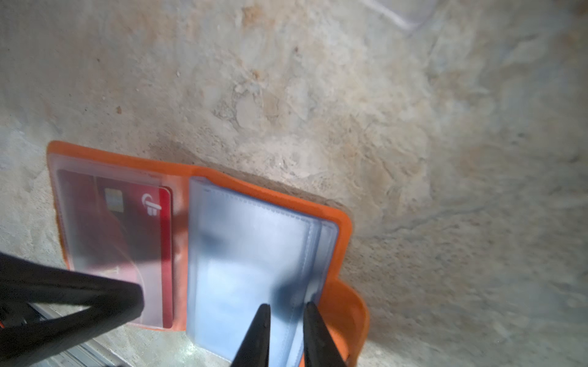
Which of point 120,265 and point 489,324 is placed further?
point 120,265

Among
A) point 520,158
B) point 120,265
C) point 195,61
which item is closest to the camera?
point 520,158

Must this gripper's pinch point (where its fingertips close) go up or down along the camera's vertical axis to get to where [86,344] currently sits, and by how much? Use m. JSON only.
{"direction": "down", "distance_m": 0.089}

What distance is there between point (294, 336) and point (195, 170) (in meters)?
0.09

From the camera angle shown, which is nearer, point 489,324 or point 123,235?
point 489,324

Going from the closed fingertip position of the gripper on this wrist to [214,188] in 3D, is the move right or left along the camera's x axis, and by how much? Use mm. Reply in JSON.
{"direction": "left", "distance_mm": 30}

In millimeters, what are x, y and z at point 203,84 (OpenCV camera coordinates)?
(-36, -47, 92)

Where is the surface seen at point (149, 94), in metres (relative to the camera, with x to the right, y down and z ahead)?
(-0.068, -0.049, 0.104)

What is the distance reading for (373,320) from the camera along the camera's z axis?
9.3cm

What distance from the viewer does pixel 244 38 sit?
3.19 inches

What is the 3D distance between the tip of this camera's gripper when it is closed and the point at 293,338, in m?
0.02

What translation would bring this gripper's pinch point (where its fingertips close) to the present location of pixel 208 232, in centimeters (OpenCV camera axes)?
(-3.5, -3.5, 0.4)

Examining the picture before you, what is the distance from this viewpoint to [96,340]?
204mm

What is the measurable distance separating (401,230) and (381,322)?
42 millimetres

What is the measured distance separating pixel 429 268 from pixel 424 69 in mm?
66

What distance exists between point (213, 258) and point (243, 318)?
0.03 m

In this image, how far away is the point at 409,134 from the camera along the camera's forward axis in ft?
0.23

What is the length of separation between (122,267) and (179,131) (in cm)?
7.7

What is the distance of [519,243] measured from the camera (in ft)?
0.22

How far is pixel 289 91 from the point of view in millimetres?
80

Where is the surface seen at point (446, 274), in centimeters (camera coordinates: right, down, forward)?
(6.2, 2.7, 7.8)

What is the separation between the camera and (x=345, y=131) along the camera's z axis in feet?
0.25

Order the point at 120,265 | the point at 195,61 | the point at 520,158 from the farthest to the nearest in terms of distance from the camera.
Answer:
the point at 120,265
the point at 195,61
the point at 520,158

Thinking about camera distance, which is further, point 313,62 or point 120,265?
point 120,265

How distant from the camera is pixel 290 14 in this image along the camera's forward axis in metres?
0.07

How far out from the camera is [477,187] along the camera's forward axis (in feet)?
0.22
